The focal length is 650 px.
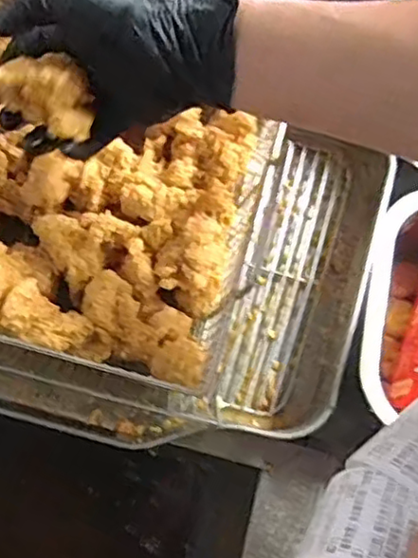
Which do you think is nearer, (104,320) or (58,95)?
(58,95)

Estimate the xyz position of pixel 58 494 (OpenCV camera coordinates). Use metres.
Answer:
(-0.144, 0.208, 0.590)

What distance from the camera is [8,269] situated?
1.498ft

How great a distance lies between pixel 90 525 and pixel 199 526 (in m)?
0.10

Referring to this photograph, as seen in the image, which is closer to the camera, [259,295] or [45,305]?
[45,305]

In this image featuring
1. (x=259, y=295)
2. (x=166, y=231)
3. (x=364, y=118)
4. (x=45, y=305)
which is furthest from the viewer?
(x=259, y=295)

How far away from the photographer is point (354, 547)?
0.992 ft

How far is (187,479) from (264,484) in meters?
0.09

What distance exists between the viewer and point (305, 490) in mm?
546

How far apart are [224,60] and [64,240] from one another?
0.616 ft

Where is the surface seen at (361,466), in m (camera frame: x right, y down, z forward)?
(0.075, 0.095, 0.335)

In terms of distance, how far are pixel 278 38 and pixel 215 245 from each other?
0.19 metres

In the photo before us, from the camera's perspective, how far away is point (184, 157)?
1.711 ft

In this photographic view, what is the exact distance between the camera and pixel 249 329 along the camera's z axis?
0.56 m

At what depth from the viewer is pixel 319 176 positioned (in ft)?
1.95

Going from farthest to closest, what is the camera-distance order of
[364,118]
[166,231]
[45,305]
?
[166,231] → [45,305] → [364,118]

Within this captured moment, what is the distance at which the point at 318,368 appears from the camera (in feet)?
1.84

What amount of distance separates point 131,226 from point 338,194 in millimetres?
197

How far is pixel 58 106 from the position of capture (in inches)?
15.93

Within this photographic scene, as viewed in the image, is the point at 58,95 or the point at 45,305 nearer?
the point at 58,95

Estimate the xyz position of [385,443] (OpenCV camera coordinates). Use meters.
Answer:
(0.087, 0.085, 0.339)

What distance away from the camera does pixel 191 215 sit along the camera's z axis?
0.51m

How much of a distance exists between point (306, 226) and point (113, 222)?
17.9 cm
